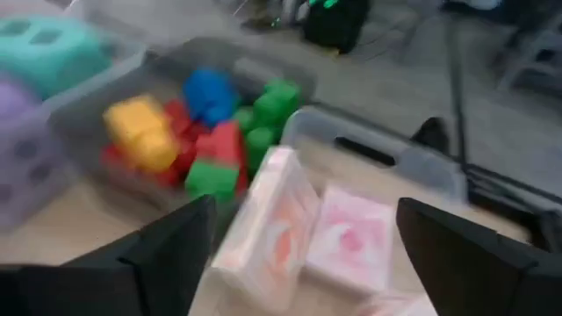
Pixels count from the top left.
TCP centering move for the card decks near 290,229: 0.4 centimetres left; 6.7 centimetres down
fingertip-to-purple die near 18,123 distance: 19.9 centimetres
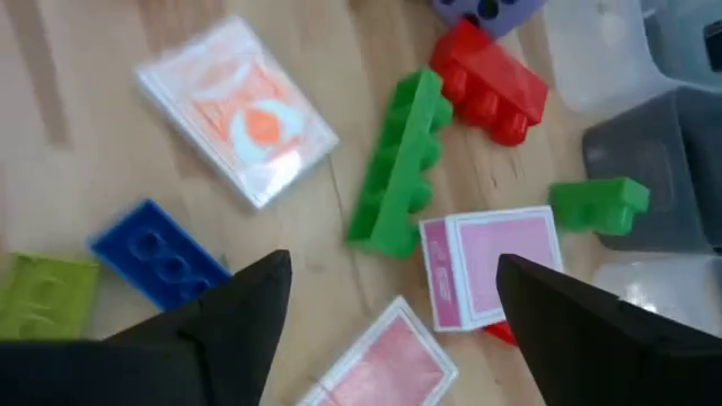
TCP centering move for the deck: 7.8 centimetres left; 3.5 centimetres up
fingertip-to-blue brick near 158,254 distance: 12.3 centimetres
